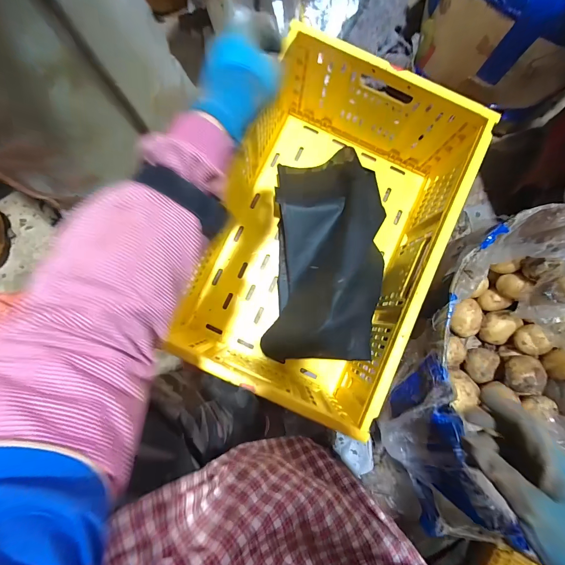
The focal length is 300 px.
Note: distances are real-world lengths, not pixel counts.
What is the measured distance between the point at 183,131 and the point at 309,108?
516 millimetres

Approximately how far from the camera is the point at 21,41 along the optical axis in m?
0.277

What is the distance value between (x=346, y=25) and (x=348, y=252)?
0.543m

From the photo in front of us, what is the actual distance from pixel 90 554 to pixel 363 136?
2.491 feet

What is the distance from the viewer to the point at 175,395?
1.144 feet

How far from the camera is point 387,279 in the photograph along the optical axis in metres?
0.631

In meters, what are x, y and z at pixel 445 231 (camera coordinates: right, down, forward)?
(0.264, -0.083, 0.484)

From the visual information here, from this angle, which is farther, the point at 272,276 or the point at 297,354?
the point at 272,276

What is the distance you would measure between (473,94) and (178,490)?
0.858 metres

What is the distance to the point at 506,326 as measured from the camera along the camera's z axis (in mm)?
622

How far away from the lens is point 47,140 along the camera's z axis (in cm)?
35.3

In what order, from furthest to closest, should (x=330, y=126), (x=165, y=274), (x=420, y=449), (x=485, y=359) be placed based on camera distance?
(x=330, y=126) → (x=485, y=359) → (x=420, y=449) → (x=165, y=274)

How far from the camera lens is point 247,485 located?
1.040 feet

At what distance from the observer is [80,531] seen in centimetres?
14.0

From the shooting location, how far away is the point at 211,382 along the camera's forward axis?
47.9 cm

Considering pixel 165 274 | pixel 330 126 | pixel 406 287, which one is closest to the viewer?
pixel 165 274

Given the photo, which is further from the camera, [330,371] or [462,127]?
[330,371]

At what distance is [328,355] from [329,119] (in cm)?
52.7

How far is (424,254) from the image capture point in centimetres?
51.2

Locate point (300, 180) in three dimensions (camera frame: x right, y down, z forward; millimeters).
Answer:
(38, -216, 634)

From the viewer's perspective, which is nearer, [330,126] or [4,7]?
[4,7]

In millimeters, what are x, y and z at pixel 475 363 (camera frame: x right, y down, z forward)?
(404, 169, 628)

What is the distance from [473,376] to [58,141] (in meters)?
0.800
